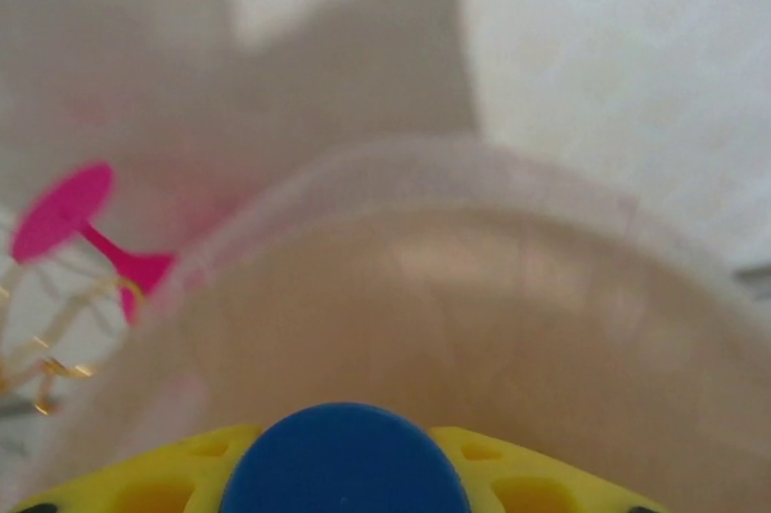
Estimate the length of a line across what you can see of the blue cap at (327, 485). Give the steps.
Real size ~ 2.9 cm
Endpoints: (227, 485), (461, 485)
Apparent size = 461 - 227 = 234 px
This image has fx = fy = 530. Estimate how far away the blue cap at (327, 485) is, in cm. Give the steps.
Distance = focal length * real size / apparent size = 530 * 2.9 / 234 = 6.6 cm
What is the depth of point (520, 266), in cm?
20.6
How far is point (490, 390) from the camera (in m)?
0.30
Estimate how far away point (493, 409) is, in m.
0.32
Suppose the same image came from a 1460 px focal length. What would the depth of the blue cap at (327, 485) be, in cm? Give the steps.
Distance = focal length * real size / apparent size = 1460 * 2.9 / 234 = 18.1 cm
